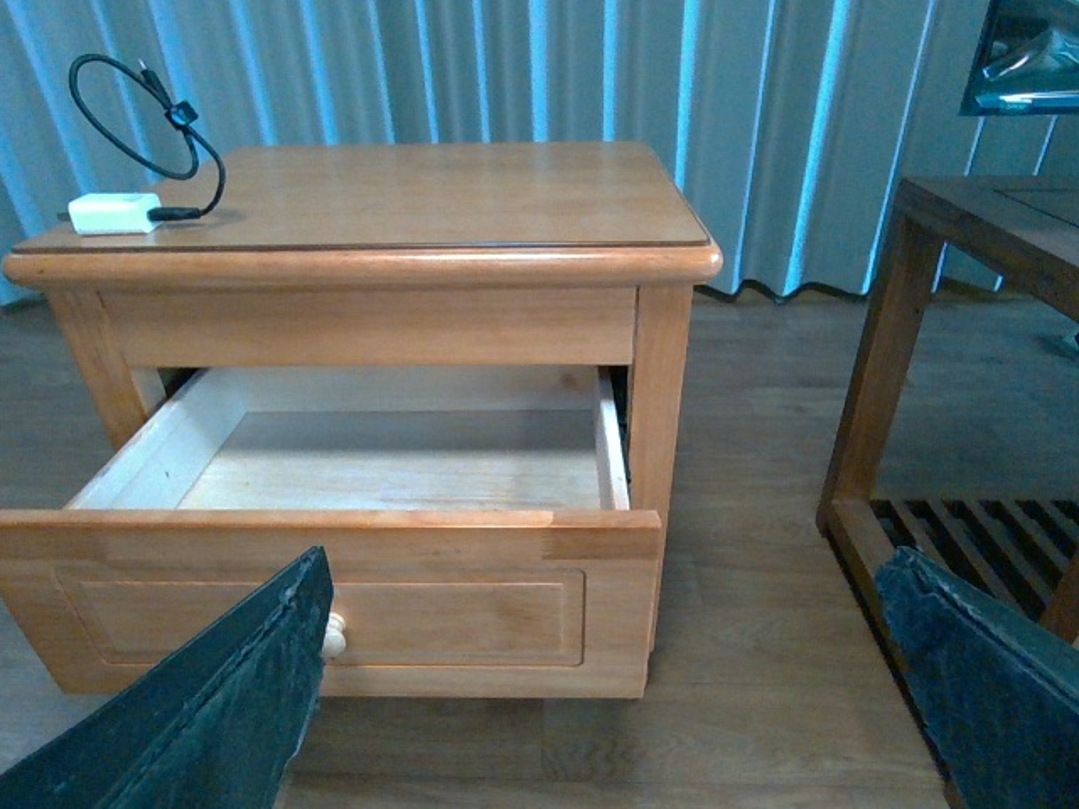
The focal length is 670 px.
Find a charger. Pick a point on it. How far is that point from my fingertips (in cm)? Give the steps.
Where the fingertips would meet: pixel (593, 563), depth ≈ 10.0 cm
Charger: pixel (112, 213), depth ≈ 45.9 cm
Forward = object depth − fingertip depth = 45.9 − 10.0 = 35.9 cm
Right of the fingertips ≈ -30.4 cm
Down from the fingertips ≈ -16.0 cm
Total distance = √(forward² + right² + down²) = √(35.9² + (-30.4)² + (-16.0)²) = 49.7 cm
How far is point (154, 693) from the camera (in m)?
0.070
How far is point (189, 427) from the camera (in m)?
0.543
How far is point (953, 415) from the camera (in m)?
1.125
